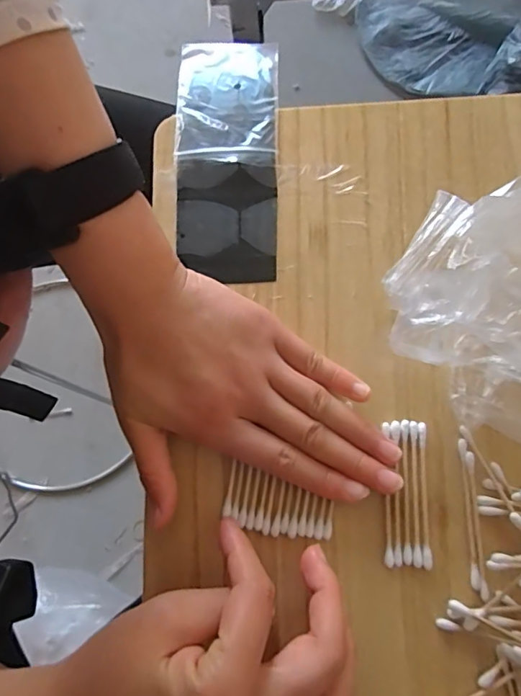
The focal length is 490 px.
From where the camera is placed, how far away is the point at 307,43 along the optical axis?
3.256 ft

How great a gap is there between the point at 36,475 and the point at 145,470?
0.61 m

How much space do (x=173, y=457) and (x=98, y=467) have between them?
573 mm

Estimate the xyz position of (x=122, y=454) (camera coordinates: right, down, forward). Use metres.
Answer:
(-0.220, 0.169, 0.784)

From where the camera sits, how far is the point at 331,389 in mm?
261

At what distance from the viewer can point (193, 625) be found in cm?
20.2

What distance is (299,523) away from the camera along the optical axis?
0.26m

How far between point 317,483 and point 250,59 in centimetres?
28.1

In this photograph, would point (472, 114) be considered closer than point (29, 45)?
No

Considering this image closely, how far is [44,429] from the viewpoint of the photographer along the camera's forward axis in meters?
0.79

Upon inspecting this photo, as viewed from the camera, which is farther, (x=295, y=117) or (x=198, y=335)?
(x=295, y=117)

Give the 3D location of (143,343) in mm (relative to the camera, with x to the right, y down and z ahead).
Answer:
(-59, -2, 249)

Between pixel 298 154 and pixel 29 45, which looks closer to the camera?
pixel 29 45

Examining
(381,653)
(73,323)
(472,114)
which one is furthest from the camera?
(73,323)

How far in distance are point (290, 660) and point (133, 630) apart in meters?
0.07

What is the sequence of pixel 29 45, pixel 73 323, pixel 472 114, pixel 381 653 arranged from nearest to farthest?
pixel 29 45
pixel 381 653
pixel 472 114
pixel 73 323

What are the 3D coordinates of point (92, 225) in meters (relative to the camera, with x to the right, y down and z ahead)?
(-0.078, -0.057, 0.227)

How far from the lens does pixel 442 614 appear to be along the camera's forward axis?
243 millimetres

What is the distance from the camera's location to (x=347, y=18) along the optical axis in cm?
94.4

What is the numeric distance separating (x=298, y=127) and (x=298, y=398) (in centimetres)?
17.9

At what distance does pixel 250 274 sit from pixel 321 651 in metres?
0.19

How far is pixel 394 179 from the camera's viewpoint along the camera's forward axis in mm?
304

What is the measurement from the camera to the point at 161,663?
0.624 ft
